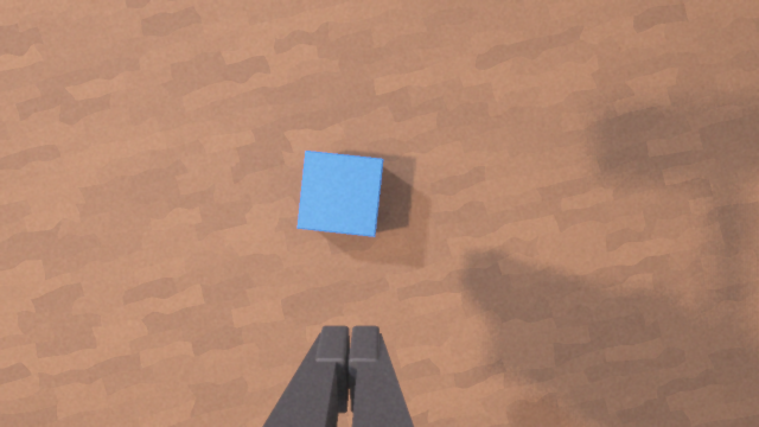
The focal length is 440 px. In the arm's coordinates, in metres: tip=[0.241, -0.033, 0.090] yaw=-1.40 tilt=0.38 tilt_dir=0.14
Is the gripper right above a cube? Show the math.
Cube: pixel (340, 193)
Going straight down, the gripper lands at: (365, 282)
Gap right in the picture ≈ -0.010 m
Gap up in the picture ≈ 0.049 m
Picture right, in the arm's axes = (cos(yaw), sin(yaw)) = (cos(-1.40), sin(-1.40)) = (0.170, -0.985)
Picture up, in the arm's axes = (-sin(yaw), cos(yaw)) = (0.985, 0.170)
Move = gap right × picture right + gap up × picture up = -0.010 × (0.170, -0.985) + 0.049 × (0.985, 0.170) = (0.047, 0.018) m
Goal = tip + move = (0.241, -0.033) + (0.047, 0.018) = (0.288, -0.015) m
Distance to move = √(0.047² + 0.018²) = 0.050 m
Lined up (within 0.02 m)? 0.050 ≥ 0.02, so no
